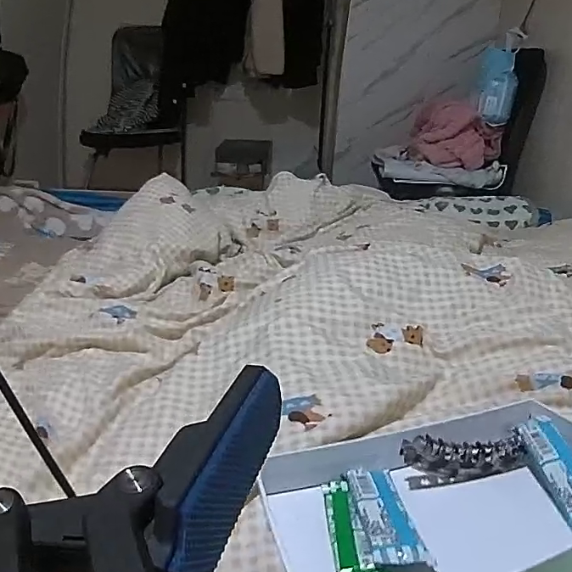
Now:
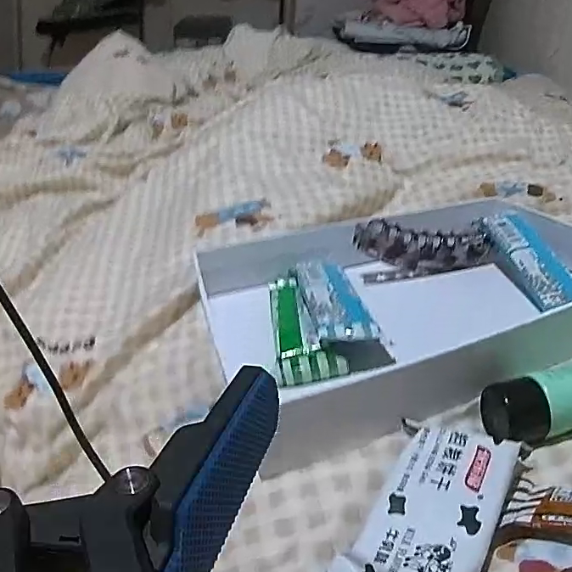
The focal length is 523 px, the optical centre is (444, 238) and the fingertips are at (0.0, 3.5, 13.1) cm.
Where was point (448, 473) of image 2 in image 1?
out of view
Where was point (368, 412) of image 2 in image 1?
out of view
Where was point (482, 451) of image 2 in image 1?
out of view
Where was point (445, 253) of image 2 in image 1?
[483, 461]
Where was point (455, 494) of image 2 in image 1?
out of view
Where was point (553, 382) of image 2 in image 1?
out of view
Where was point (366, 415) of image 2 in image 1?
out of view
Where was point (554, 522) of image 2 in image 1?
out of view
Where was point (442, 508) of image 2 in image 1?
out of view
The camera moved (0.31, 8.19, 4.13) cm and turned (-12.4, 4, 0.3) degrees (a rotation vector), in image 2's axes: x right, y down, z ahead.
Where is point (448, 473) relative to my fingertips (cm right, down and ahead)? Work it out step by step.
In image 1: out of view, so can't triangulate
Depth by eye ≈ 19.1 cm
Right of the camera ≈ 0.2 cm
Down from the camera ≈ 9.3 cm
Offset = (right, down, depth) - fingertips = (0.2, 9.3, 19.1) - (0.0, 3.5, 13.1) = (0.2, 5.8, 6.0) cm
If I closed now, would that point be between the fingertips? no
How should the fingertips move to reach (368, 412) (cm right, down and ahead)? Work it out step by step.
In image 1: out of view, so can't triangulate
Depth by eye ≈ 21.4 cm
Right of the camera ≈ -3.2 cm
Down from the camera ≈ 7.5 cm
Offset = (right, down, depth) - fingertips = (-3.2, 7.5, 21.4) - (0.0, 3.5, 13.1) = (-3.2, 4.0, 8.3) cm
If I closed now, would that point be between the fingertips? no
